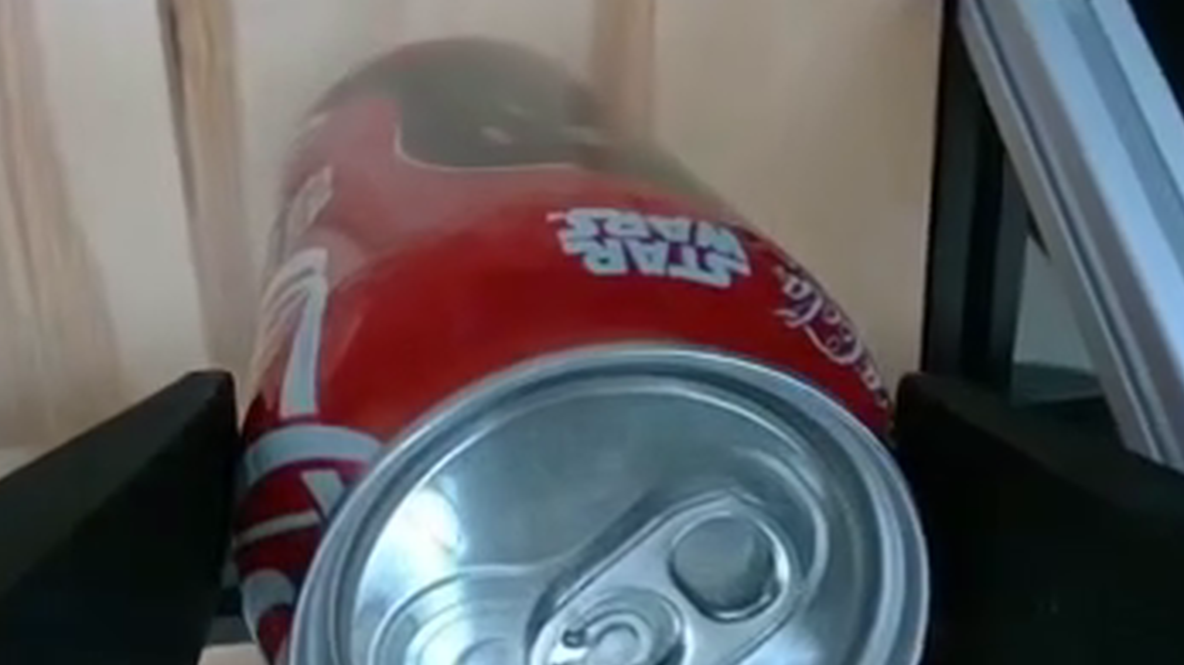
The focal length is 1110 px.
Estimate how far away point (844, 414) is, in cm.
9.0
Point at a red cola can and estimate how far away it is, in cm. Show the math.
Pixel: (581, 564)
Opposite edges: (247, 436), (882, 436)
Span in pixels = 882 - 247 = 635 px
Real span ~ 5.5 cm
Depth = focal length * real span / span in pixels = 1110 * 5.5 / 635 = 9.6 cm
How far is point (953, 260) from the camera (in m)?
0.231
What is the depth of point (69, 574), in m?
0.070
